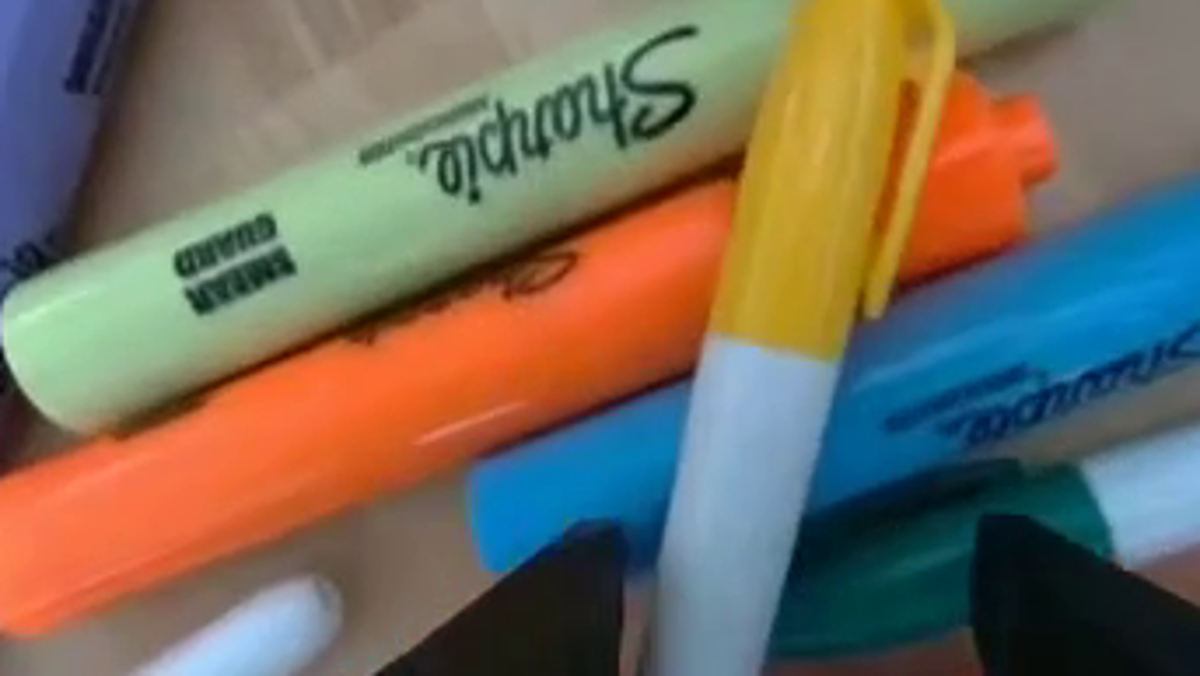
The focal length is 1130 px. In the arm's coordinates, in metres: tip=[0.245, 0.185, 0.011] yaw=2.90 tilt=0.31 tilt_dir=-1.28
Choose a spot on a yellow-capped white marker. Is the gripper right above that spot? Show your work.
Yellow-capped white marker: at (764, 380)
Going straight down, the gripper lands at: (788, 556)
Offset right in the picture ~ -0.002 m
Offset up in the picture ~ 0.019 m
Picture right, in the arm's axes = (cos(yaw), sin(yaw)) = (cos(2.90), sin(2.90)) = (-0.971, 0.239)
Picture up, in the arm's axes = (-sin(yaw), cos(yaw)) = (-0.239, -0.971)
Move = offset right * picture right + offset up * picture up = -0.002 * (-0.971, 0.239) + 0.019 * (-0.239, -0.971) = (-0.003, -0.019) m
New position = tip + move = (0.245, 0.185) + (-0.003, -0.019) = (0.242, 0.166) m
Distance to move = sqrt((-0.003)**2 + (-0.019)**2) = 0.019 m
Lined up (within 0.02 m)? 0.019 < 0.02, so yes
